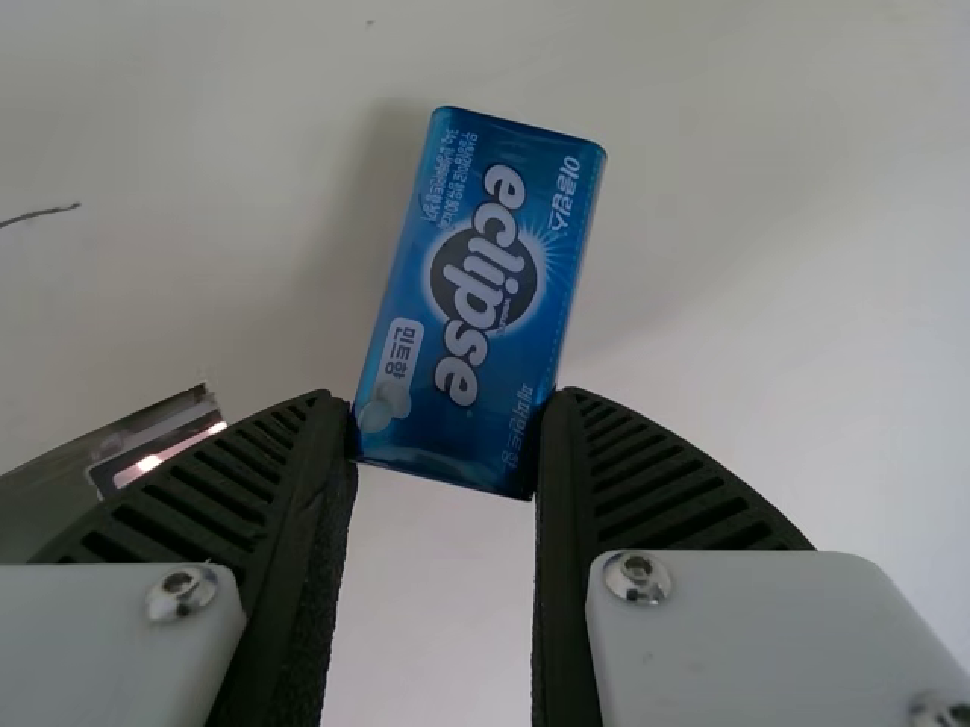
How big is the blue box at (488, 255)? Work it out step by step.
Actual size: about 7.3 cm
Edge pixels: (436, 477), (520, 124)
Size in pixels = sqrt((520 - 436)^2 + (477 - 124)^2) = 363 px
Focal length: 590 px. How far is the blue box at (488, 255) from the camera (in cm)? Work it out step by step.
Depth = focal length * actual size / size in pixels = 590 * 7.3 / 363 = 11.9 cm
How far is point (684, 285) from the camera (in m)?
0.161
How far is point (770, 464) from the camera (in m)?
0.166
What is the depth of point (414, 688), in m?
0.156
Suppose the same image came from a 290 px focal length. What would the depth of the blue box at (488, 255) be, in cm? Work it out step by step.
Depth = focal length * actual size / size in pixels = 290 * 7.3 / 363 = 5.8 cm
